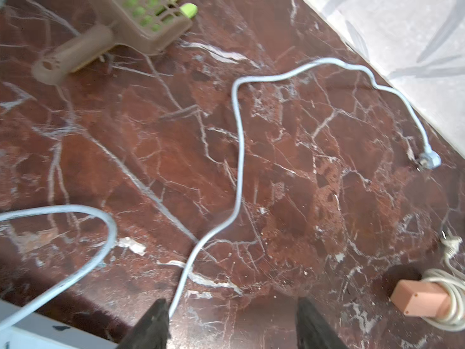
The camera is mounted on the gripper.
Horizontal alignment with the tan scoop at [139, 24] requires moving which way, left or right?
A. right B. left
B. left

In the picture from the camera on the wrist, what's the up/down difference between the tan scoop at [139, 24] and the gripper's direction line?
A. 134 mm up B. 134 mm down
A. 134 mm up

Along the approach axis only, how far from the fingertips to the tan scoop at [139, 24]?
A. 225 mm B. 416 mm
A. 225 mm

